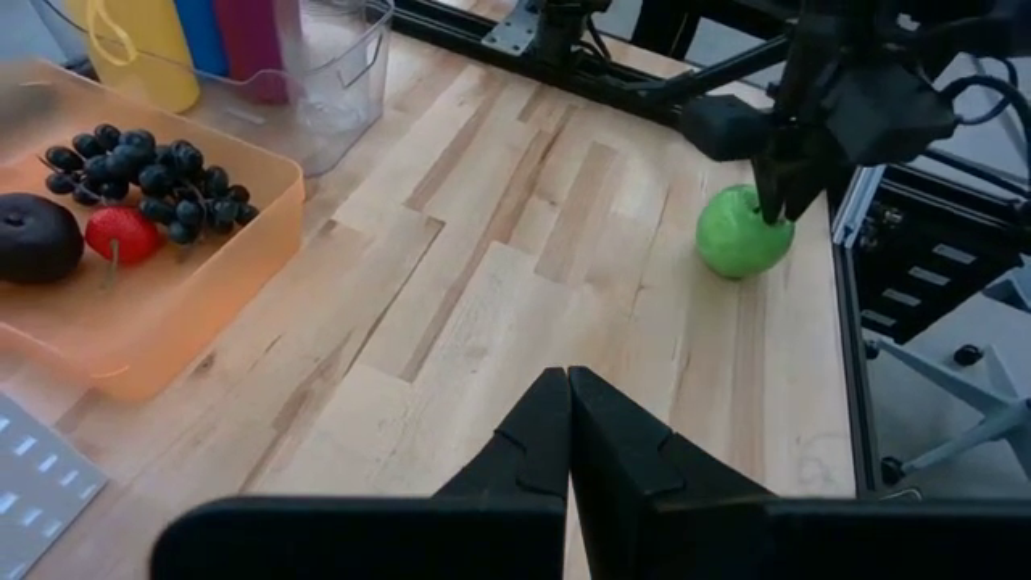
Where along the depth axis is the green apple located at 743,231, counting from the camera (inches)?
approximately 17.1 in
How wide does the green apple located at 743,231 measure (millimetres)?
approximately 79 mm
